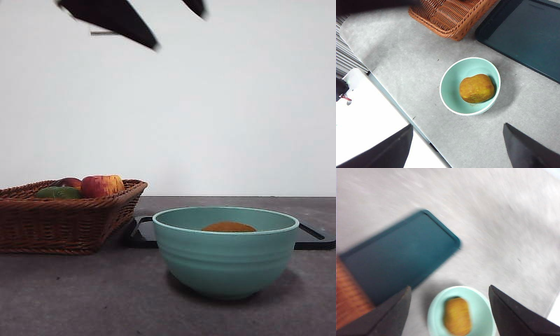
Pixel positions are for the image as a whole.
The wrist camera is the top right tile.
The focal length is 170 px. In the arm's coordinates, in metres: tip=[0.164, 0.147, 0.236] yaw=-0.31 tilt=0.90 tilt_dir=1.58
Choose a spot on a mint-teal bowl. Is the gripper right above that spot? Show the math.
Mint-teal bowl: pixel (447, 89)
Going straight down, the gripper lands at: (501, 156)
Offset right in the image ≈ -0.087 m
Offset up in the image ≈ 0.124 m
Image right, in the arm's axes = (cos(yaw), sin(yaw)) = (cos(-0.31), sin(-0.31)) = (0.952, -0.305)
Image up, in the arm's axes = (-sin(yaw), cos(yaw)) = (0.305, 0.952)
Move = offset right × image right + offset up × image up = -0.087 × (0.952, -0.305) + 0.124 × (0.305, 0.952) = (-0.045, 0.145) m
New position = tip + move = (0.164, 0.147) + (-0.045, 0.145) = (0.119, 0.292) m
Length of the move = √((-0.045)² + 0.145²) = 0.152 m
Lined up (within 0.02 m)? 0.152 ≥ 0.02, so no
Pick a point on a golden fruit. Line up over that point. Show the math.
Golden fruit: pixel (476, 88)
Going straight down, the gripper lands at: (501, 156)
Offset right in the image ≈ -0.025 m
Offset up in the image ≈ 0.113 m
Image right, in the arm's axes = (cos(yaw), sin(yaw)) = (cos(-0.31), sin(-0.31)) = (0.952, -0.305)
Image up, in the arm's axes = (-sin(yaw), cos(yaw)) = (0.305, 0.952)
Move = offset right × image right + offset up × image up = -0.025 × (0.952, -0.305) + 0.113 × (0.305, 0.952) = (0.011, 0.115) m
New position = tip + move = (0.164, 0.147) + (0.011, 0.115) = (0.175, 0.262) m
Length of the move = √(0.011² + 0.115²) = 0.116 m
Lined up before the move (within 0.02 m)? 0.116 ≥ 0.02, so no
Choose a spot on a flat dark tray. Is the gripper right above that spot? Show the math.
Flat dark tray: pixel (530, 36)
Going straight down, the gripper lands at: (501, 156)
Offset right in the image ≈ 0.091 m
Offset up in the image ≈ 0.241 m
Image right, in the arm's axes = (cos(yaw), sin(yaw)) = (cos(-0.31), sin(-0.31)) = (0.952, -0.305)
Image up, in the arm's axes = (-sin(yaw), cos(yaw)) = (0.305, 0.952)
Move = offset right × image right + offset up × image up = 0.091 × (0.952, -0.305) + 0.241 × (0.305, 0.952) = (0.160, 0.202) m
New position = tip + move = (0.164, 0.147) + (0.160, 0.202) = (0.324, 0.349) m
Length of the move = √(0.160² + 0.202²) = 0.258 m
Lined up (within 0.02 m)? 0.258 ≥ 0.02, so no
